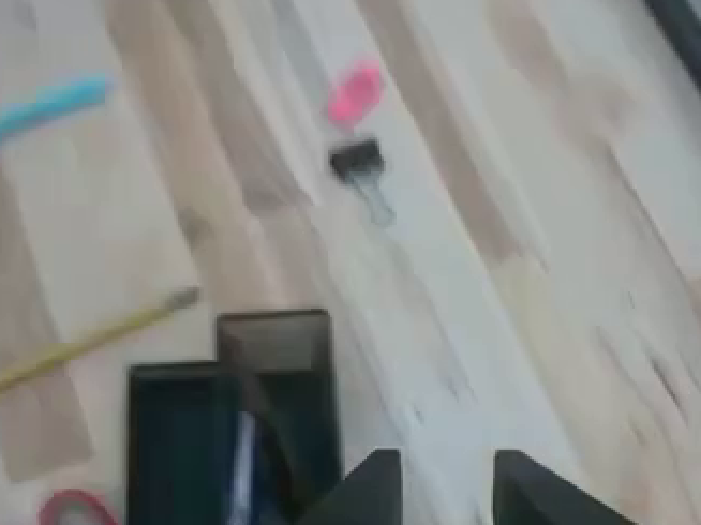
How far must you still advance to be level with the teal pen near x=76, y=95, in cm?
Roughly 38.9 cm.
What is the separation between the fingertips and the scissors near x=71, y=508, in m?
Approximately 0.328 m.
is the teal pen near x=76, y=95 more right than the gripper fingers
no
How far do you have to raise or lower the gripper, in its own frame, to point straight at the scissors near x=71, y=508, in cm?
Down by 15.4 cm.
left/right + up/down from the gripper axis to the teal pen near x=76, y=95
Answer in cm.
Left by 21.3 cm; up by 5.6 cm.
